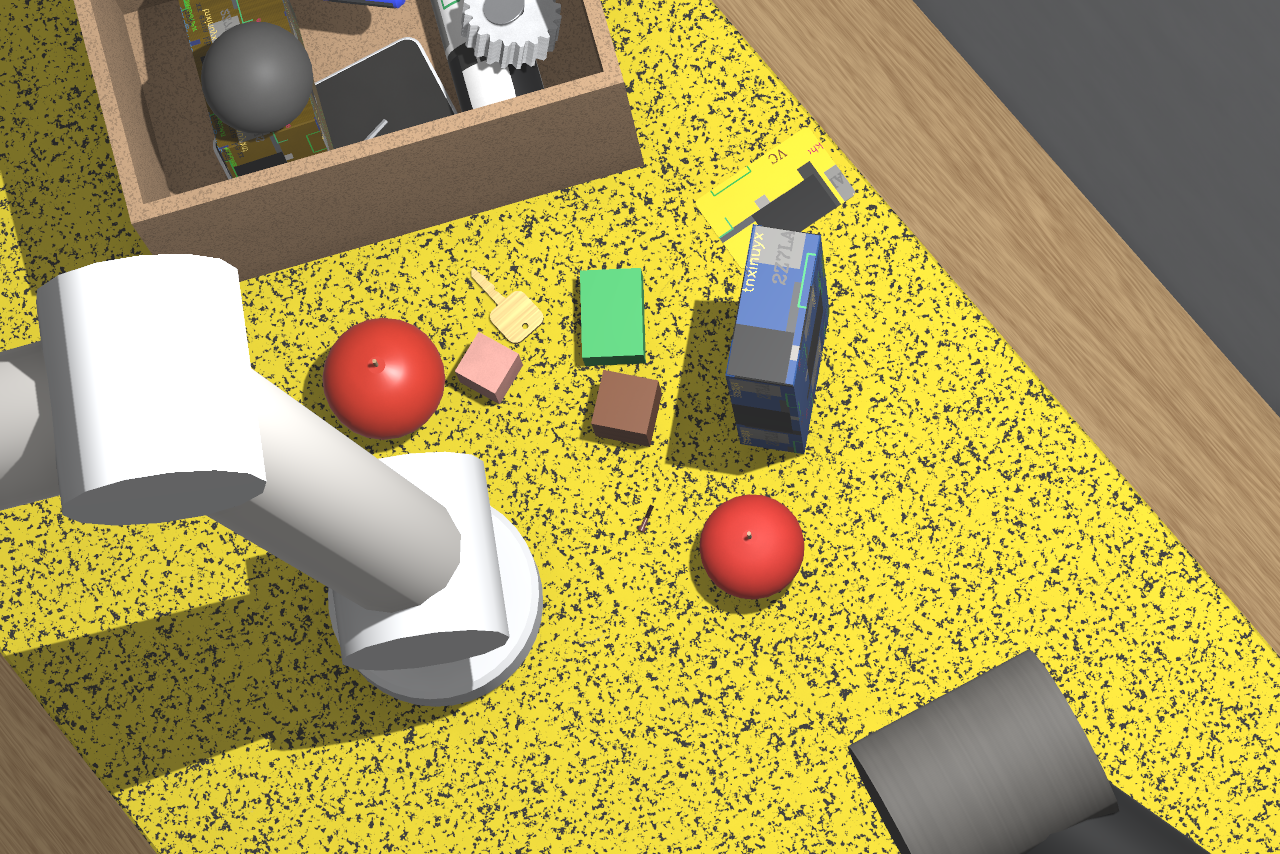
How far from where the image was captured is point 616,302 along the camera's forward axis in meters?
2.631

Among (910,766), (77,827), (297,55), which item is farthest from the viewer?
(77,827)

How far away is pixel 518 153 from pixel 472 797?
390 mm

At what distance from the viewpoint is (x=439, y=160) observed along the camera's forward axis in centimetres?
255.3

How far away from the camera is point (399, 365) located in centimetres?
258.5

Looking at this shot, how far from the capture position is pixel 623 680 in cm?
259.9

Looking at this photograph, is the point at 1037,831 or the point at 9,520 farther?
the point at 9,520

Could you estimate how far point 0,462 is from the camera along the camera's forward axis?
6.715 feet

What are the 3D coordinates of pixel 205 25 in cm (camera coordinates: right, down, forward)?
(-26.6, -24.6, 262.5)

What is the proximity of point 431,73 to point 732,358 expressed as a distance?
0.344 meters

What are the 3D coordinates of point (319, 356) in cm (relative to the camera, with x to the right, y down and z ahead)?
(-19.9, -4.4, 266.0)

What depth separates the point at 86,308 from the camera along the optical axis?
200.6 centimetres

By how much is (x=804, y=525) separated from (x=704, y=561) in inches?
3.00

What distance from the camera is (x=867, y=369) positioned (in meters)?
2.633

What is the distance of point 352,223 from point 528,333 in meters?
0.129

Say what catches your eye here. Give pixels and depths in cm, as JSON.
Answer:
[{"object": "gear", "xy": [514, 35], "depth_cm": 260.5}, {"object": "cube", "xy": [626, 408], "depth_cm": 260.3}]

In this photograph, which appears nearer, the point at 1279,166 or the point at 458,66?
the point at 458,66

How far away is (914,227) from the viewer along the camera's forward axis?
137.49 inches
